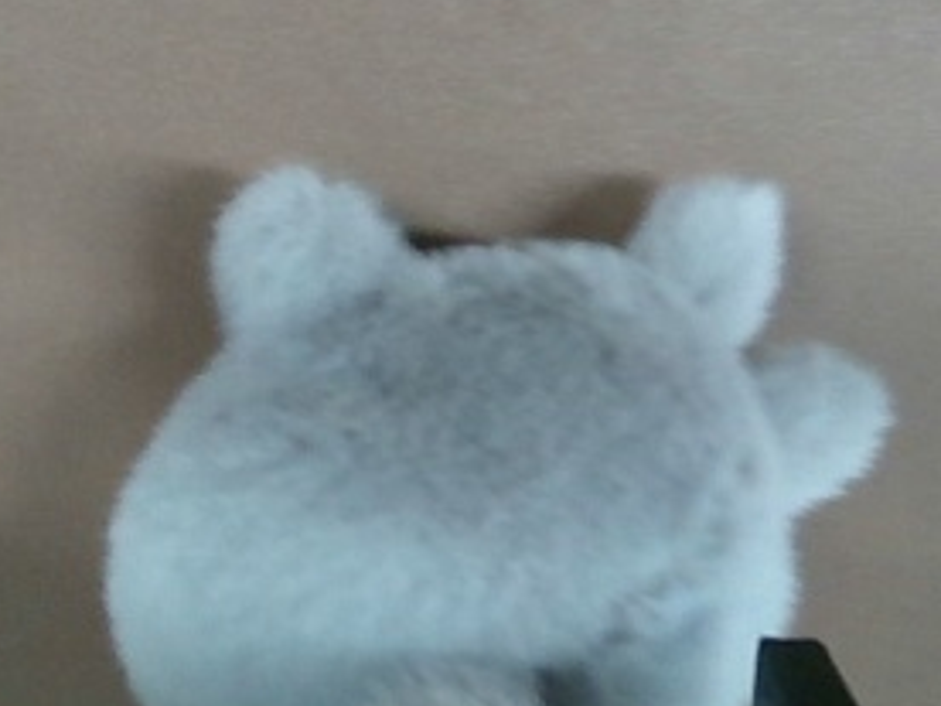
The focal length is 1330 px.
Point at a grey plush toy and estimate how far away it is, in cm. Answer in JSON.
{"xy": [472, 523], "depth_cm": 13.4}
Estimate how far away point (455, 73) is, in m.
0.20
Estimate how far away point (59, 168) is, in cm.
18.9
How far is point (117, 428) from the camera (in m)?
0.19
